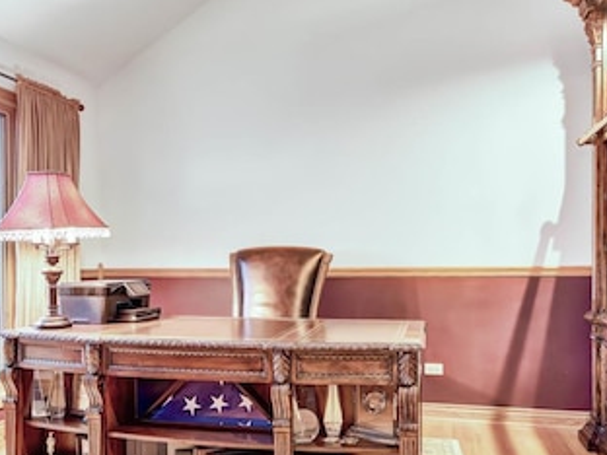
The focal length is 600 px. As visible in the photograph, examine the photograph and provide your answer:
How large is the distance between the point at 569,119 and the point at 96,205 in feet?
10.6

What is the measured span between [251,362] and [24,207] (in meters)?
1.16

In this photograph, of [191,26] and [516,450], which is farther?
[191,26]

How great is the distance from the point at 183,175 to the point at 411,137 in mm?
1608

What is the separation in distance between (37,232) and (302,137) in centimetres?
211

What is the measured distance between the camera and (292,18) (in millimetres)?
4124

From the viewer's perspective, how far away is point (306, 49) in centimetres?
410

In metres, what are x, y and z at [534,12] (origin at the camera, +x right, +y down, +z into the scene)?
(1.39, -1.31, 3.76)

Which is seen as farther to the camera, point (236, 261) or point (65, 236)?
point (236, 261)

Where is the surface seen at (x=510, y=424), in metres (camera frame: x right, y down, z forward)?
(1.25, 1.20, 3.68)

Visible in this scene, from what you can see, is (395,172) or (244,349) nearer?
(244,349)

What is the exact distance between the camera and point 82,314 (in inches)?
99.7

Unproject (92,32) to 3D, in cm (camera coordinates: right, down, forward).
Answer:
(-136, -125, 381)

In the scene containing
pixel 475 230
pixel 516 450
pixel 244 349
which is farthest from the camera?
pixel 475 230

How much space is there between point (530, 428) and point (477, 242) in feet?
3.78

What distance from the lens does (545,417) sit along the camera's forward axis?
3.67m

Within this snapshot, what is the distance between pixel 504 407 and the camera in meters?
3.73

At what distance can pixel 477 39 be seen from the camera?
383 centimetres

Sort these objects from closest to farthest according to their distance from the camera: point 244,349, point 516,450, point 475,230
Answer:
1. point 244,349
2. point 516,450
3. point 475,230

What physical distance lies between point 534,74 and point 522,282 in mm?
1269

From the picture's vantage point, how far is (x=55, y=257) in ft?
7.87

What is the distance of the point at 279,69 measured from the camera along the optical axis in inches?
163

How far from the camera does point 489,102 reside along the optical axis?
3.80 m
